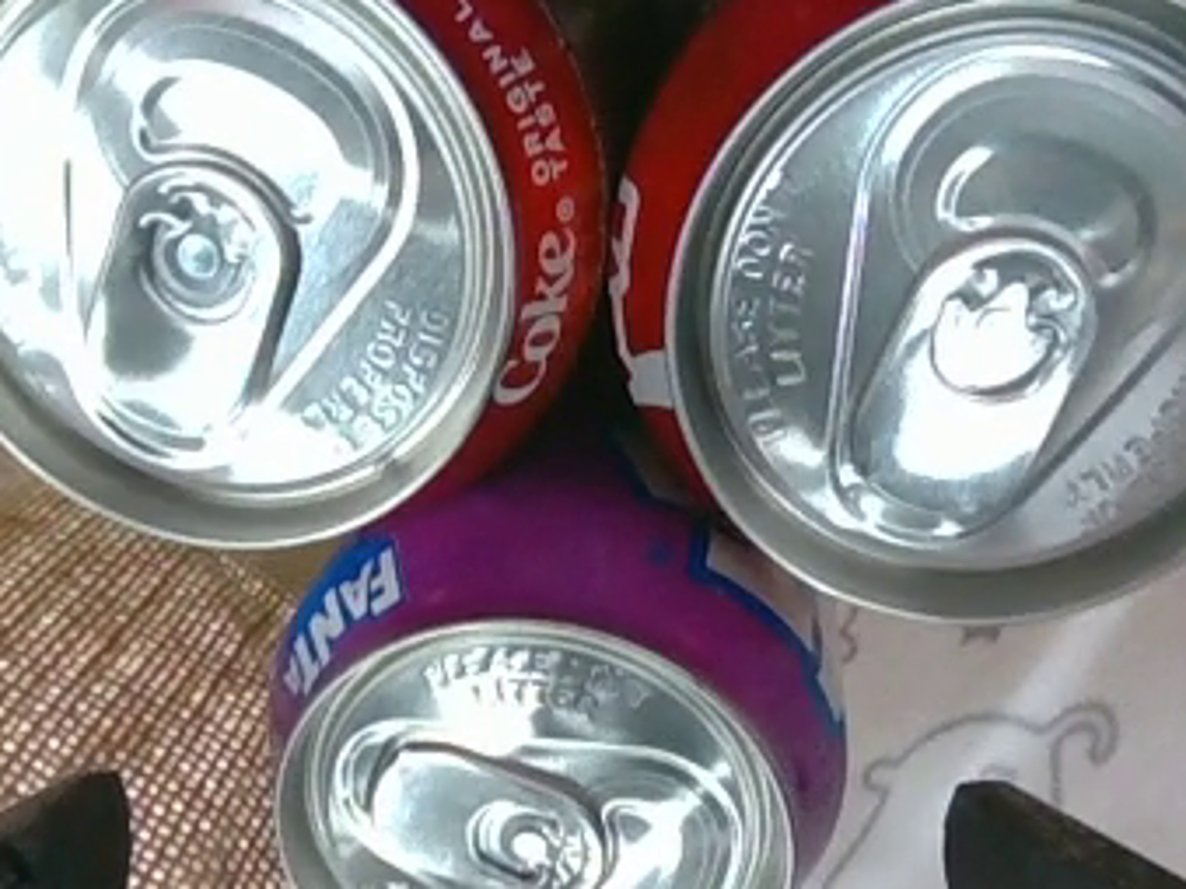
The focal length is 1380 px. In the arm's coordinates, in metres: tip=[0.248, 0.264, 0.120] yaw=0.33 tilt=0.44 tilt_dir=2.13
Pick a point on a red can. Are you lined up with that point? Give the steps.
Red can: at (984, 243)
Going straight down, the gripper lands at: (542, 792)
Gap right in the picture ≈ 0.036 m
Gap up in the picture ≈ 0.063 m
Picture right, in the arm's axes = (cos(yaw), sin(yaw)) = (cos(0.33), sin(0.33)) = (0.946, 0.324)
Picture up, in the arm's axes = (-sin(yaw), cos(yaw)) = (-0.324, 0.946)
Move = gap right × picture right + gap up × picture up = 0.036 × (0.946, 0.324) + 0.063 × (-0.324, 0.946) = (0.014, 0.071) m
Target = tip + move = (0.248, 0.264) + (0.014, 0.071) = (0.262, 0.335) m
Length of the move = √(0.014² + 0.071²) = 0.072 m
Lined up (within 0.02 m)? 0.072 ≥ 0.02, so no
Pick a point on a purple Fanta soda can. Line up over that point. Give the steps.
Purple Fanta soda can: at (558, 701)
Going straight down, the gripper lands at: (542, 792)
Gap right in the picture ≈ 0.003 m
Gap up in the picture ≈ 0.018 m
Picture right, in the arm's axes = (cos(yaw), sin(yaw)) = (cos(0.33), sin(0.33)) = (0.946, 0.324)
Picture up, in the arm's axes = (-sin(yaw), cos(yaw)) = (-0.324, 0.946)
Move = gap right × picture right + gap up × picture up = 0.003 × (0.946, 0.324) + 0.018 × (-0.324, 0.946) = (-0.003, 0.018) m
Target = tip + move = (0.248, 0.264) + (-0.003, 0.018) = (0.245, 0.282) m
Length of the move = √((-0.003)² + 0.018²) = 0.018 m
Already lined up (within 0.02 m)? 0.018 < 0.02, so yes
